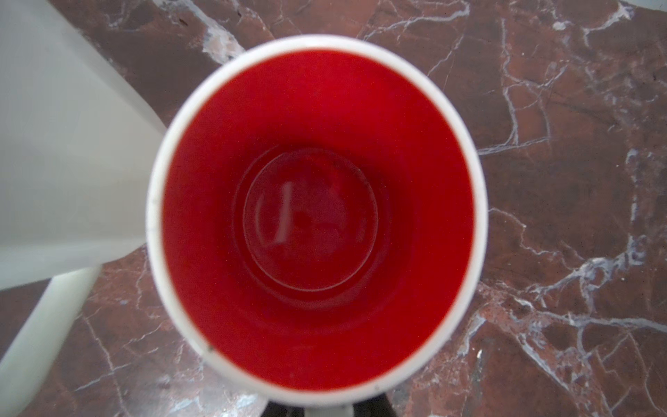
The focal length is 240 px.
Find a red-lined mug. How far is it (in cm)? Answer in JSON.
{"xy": [316, 216], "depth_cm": 13.6}
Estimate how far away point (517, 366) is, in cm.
16.3
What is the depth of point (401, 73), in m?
0.061
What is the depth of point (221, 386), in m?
0.136
